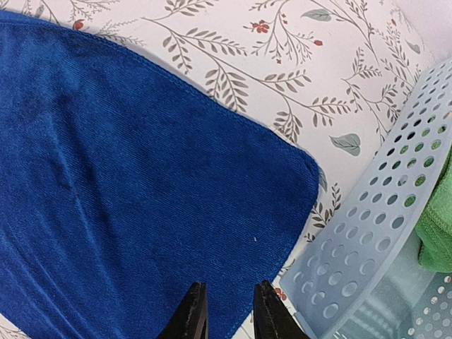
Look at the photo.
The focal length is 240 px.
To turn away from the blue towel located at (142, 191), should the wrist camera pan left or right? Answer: right
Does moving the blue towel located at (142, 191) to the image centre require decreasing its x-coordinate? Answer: no
